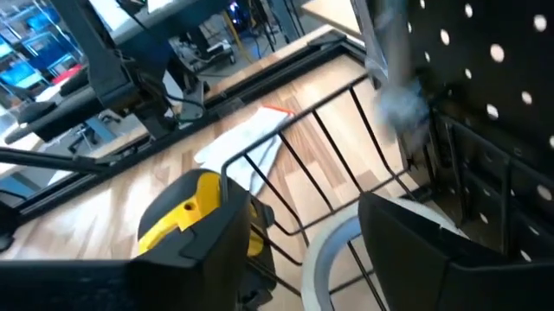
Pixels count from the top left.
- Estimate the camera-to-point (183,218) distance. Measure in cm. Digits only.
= 15.6
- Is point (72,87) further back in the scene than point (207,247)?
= yep
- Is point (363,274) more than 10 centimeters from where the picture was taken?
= yep
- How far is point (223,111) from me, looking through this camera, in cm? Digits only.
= 51.5
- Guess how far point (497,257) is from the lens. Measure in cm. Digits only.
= 6.0
